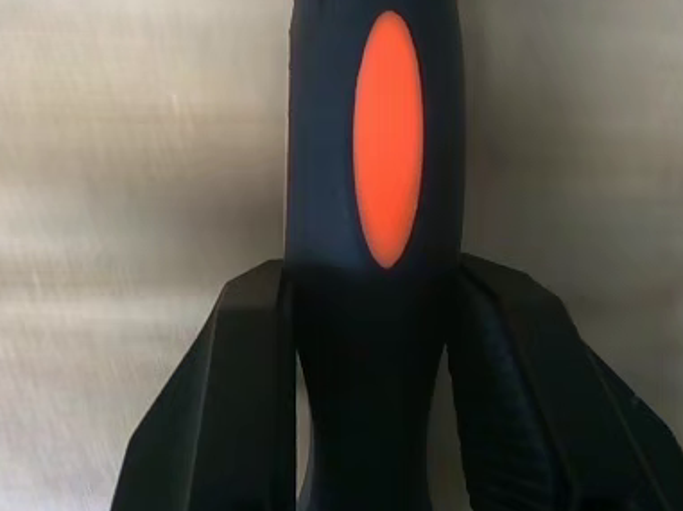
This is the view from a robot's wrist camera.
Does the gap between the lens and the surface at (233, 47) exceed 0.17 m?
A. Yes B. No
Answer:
B
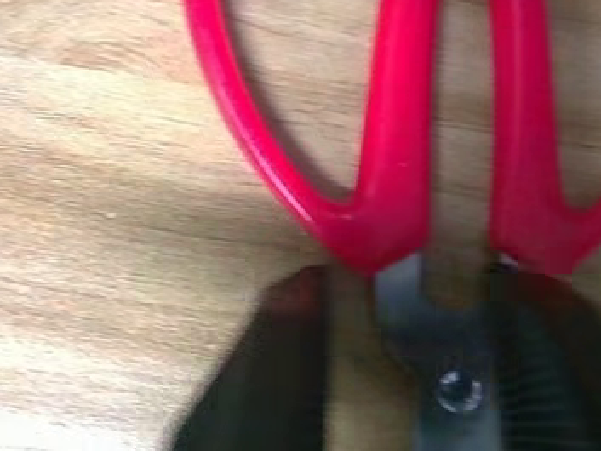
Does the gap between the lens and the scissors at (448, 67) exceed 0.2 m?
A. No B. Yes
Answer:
A
